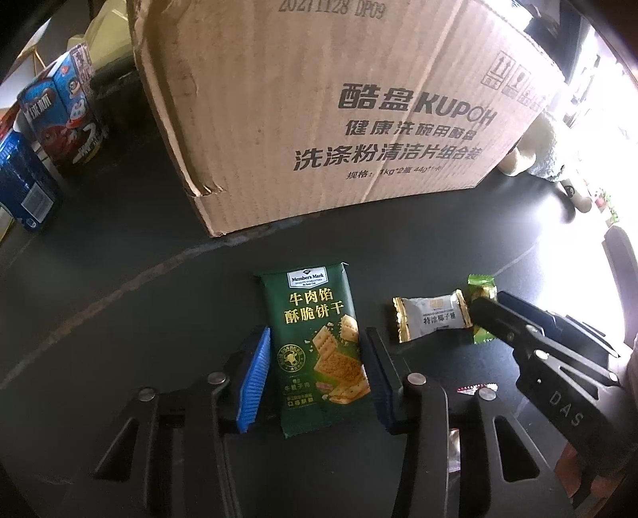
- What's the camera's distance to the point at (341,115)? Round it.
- 3 inches.
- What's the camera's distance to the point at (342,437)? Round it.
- 4 inches.
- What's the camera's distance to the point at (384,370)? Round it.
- 3 inches.
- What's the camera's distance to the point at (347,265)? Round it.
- 6 inches.
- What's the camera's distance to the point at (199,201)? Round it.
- 4 inches.
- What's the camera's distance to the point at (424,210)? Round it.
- 7 inches.
